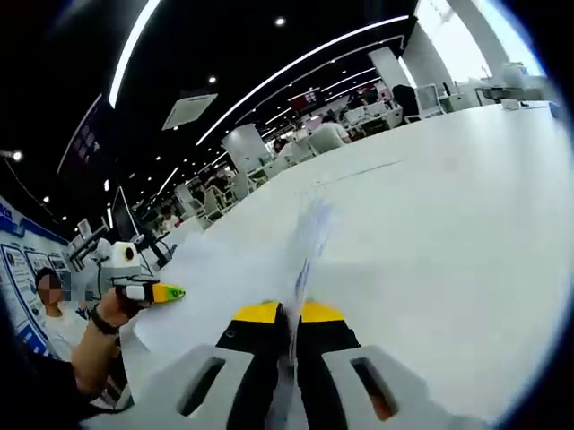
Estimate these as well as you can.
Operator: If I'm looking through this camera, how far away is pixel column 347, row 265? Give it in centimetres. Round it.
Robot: 18 centimetres
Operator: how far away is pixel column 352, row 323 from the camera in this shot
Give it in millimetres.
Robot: 115 millimetres
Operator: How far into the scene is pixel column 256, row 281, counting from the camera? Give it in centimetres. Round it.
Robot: 22 centimetres
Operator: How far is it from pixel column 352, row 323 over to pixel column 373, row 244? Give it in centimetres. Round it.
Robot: 10 centimetres
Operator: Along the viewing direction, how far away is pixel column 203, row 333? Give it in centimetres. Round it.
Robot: 17 centimetres
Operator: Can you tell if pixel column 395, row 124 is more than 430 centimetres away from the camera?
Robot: Nope
